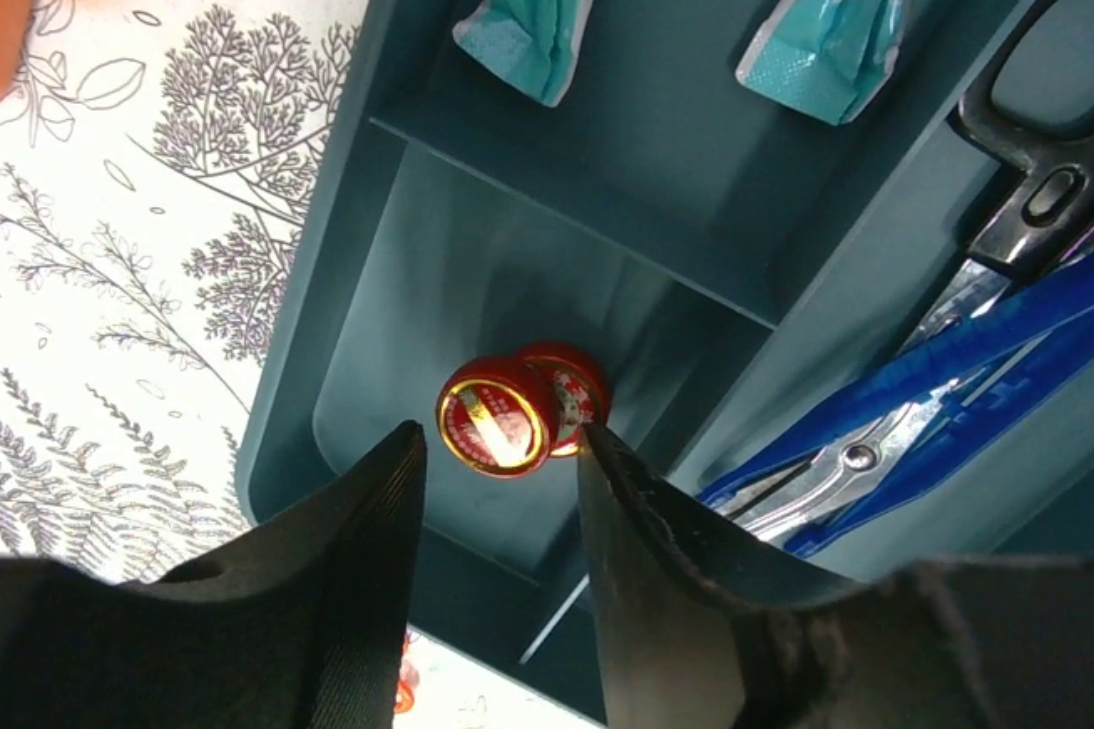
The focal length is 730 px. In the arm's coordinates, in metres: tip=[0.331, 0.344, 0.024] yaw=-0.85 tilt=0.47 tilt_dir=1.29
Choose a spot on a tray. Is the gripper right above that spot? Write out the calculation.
Tray: at (683, 229)
Where the gripper would land: (501, 435)
Gap right in the picture ≈ 0.031 m
Gap up in the picture ≈ 0.043 m
Picture right, in the arm's axes = (cos(yaw), sin(yaw)) = (cos(-0.85), sin(-0.85)) = (0.660, -0.751)
Picture up, in the arm's axes = (-sin(yaw), cos(yaw)) = (0.751, 0.660)
Move = gap right × picture right + gap up × picture up = 0.031 × (0.660, -0.751) + 0.043 × (0.751, 0.660) = (0.053, 0.005) m
New position = tip + move = (0.331, 0.344) + (0.053, 0.005) = (0.384, 0.349) m
Distance to move = √(0.053² + 0.005²) = 0.053 m
Lined up (within 0.02 m)? 0.053 ≥ 0.02, so no
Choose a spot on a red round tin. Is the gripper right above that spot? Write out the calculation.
Red round tin: at (495, 408)
Where the gripper would land: (501, 435)
Gap right in the picture ≈ -0.001 m
Gap up in the picture ≈ 0.006 m
Picture right, in the arm's axes = (cos(yaw), sin(yaw)) = (cos(-0.85), sin(-0.85)) = (0.660, -0.751)
Picture up, in the arm's axes = (-sin(yaw), cos(yaw)) = (0.751, 0.660)
Move = gap right × picture right + gap up × picture up = -0.001 × (0.660, -0.751) + 0.006 × (0.751, 0.660) = (0.004, 0.005) m
New position = tip + move = (0.331, 0.344) + (0.004, 0.005) = (0.335, 0.349) m
Distance to move = √(0.004² + 0.005²) = 0.006 m
Lined up (within 0.02 m)? 0.006 < 0.02, so yes
